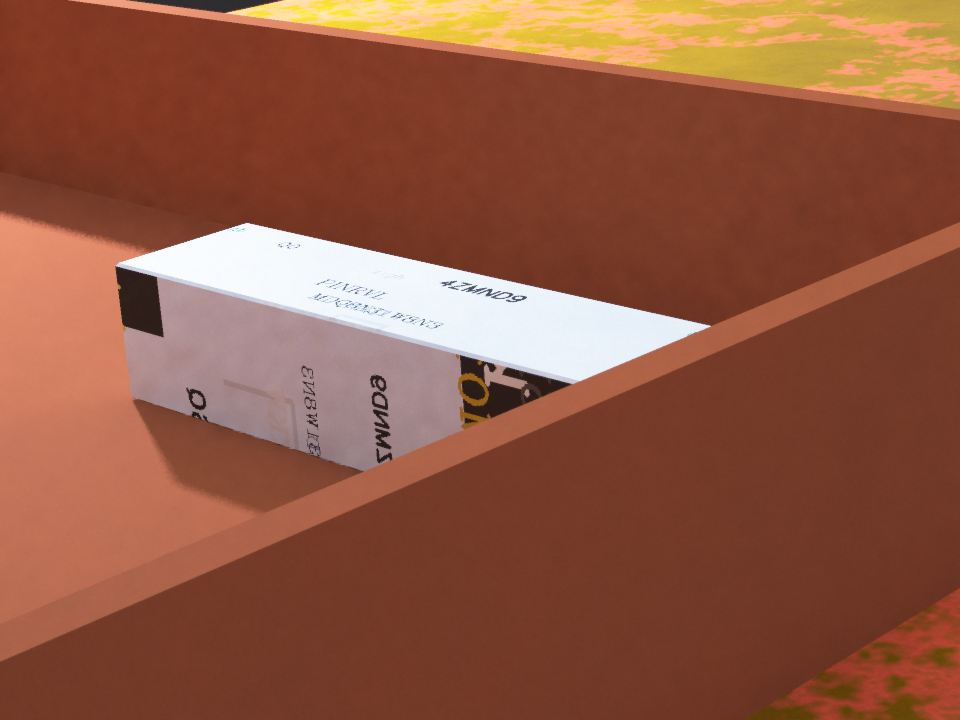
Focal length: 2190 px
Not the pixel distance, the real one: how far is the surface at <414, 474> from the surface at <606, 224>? 29.8 cm
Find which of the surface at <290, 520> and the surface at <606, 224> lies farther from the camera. the surface at <606, 224>
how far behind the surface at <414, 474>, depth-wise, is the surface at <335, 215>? 37.5 cm
